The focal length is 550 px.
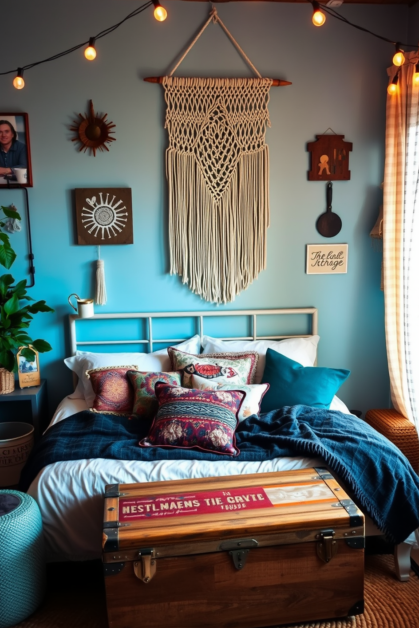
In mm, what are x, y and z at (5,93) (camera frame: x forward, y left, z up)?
(3104, 1142, 1239)

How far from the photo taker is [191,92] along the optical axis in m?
3.17

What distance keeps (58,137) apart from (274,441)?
2085 millimetres

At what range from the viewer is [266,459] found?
7.81 ft

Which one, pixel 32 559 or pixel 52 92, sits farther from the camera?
pixel 52 92

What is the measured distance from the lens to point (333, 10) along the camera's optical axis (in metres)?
3.21

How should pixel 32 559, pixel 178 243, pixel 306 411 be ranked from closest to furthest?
1. pixel 32 559
2. pixel 306 411
3. pixel 178 243

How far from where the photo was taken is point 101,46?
10.2ft

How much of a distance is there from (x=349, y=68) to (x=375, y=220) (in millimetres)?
914

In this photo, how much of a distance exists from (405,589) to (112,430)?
1.44 meters

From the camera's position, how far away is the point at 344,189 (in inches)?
133

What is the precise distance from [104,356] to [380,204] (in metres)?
1.92

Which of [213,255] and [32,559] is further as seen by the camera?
[213,255]

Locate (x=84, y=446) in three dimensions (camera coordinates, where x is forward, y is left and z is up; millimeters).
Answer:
(2413, 551, -582)

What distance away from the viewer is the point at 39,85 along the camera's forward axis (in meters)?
3.11

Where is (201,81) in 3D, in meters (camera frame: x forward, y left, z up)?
(3.15, 0.05, 1.33)

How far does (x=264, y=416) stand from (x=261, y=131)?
5.51ft

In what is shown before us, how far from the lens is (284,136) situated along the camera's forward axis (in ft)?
10.8

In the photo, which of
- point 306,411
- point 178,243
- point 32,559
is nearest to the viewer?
point 32,559

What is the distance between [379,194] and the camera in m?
3.40

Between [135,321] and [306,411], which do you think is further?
[135,321]

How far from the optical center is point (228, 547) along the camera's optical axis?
1.95 metres

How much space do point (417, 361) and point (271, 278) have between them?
38.9 inches
